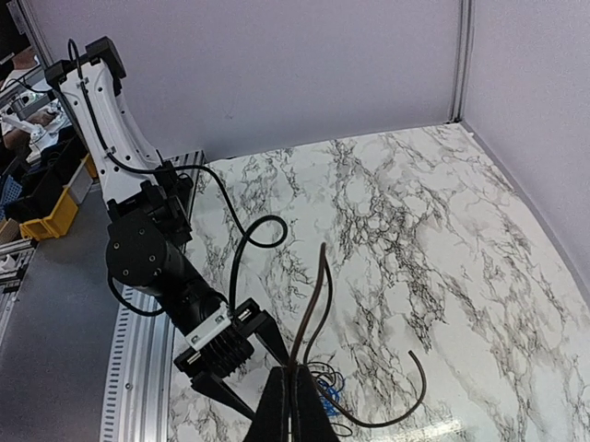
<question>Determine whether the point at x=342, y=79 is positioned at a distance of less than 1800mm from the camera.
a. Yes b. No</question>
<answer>a.</answer>
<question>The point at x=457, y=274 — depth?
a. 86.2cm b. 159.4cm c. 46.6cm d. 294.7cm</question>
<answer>c.</answer>
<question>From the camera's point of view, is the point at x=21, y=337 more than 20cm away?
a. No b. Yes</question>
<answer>b.</answer>
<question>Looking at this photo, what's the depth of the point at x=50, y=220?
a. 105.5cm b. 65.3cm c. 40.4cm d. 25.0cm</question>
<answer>b.</answer>
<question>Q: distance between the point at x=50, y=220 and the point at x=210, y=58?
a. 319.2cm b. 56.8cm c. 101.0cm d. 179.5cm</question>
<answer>b.</answer>
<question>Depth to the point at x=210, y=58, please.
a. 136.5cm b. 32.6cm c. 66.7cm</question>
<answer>c.</answer>
